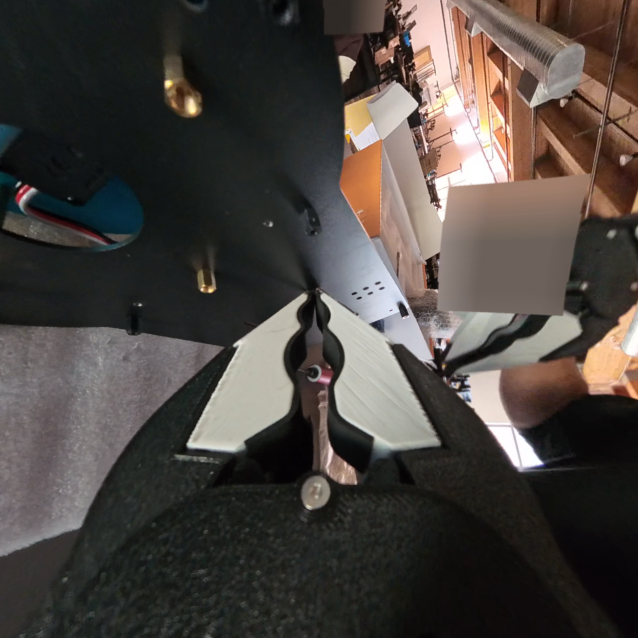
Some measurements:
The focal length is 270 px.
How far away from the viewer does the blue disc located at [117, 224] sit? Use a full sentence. The blue disc located at [117, 224] sits 9.1 centimeters from the camera.
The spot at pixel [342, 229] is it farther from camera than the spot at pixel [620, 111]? nope
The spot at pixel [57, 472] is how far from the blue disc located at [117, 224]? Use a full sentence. The spot at pixel [57, 472] lies at a distance from the blue disc located at [117, 224] of about 11.0 centimeters.
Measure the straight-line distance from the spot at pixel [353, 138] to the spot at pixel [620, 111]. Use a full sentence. As the crow flies, the spot at pixel [353, 138] to the spot at pixel [620, 111] is 441.8 centimeters.
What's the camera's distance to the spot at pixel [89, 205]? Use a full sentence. The range from the camera to the spot at pixel [89, 205] is 8.2 centimeters.
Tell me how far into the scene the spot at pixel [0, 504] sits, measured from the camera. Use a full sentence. Seen from the camera, the spot at pixel [0, 504] lies at a depth of 10.0 centimeters.
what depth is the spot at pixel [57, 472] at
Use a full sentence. The spot at pixel [57, 472] appears at a camera distance of 11.5 centimeters.
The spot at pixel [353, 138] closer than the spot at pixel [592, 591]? nope
